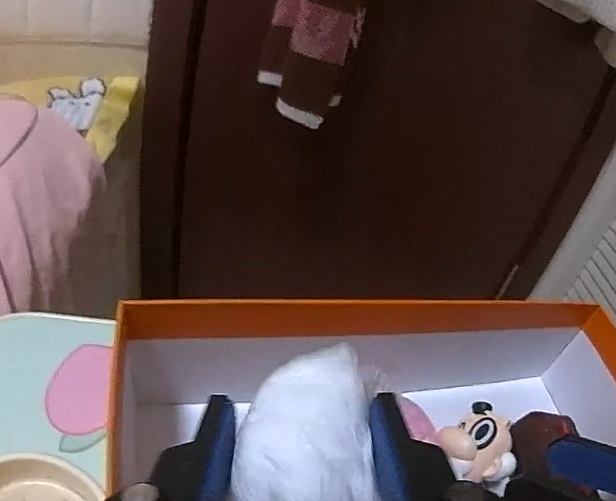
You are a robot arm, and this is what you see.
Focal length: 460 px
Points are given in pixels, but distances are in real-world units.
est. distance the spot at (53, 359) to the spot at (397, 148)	63.2 cm.
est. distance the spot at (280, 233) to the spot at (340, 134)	21.3 cm.
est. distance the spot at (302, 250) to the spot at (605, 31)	66.2 cm.
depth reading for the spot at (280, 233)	81.4 cm.
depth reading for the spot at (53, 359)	19.4 cm.
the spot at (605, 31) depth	54.0 cm.
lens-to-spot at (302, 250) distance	83.9 cm.
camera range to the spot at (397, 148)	72.1 cm.
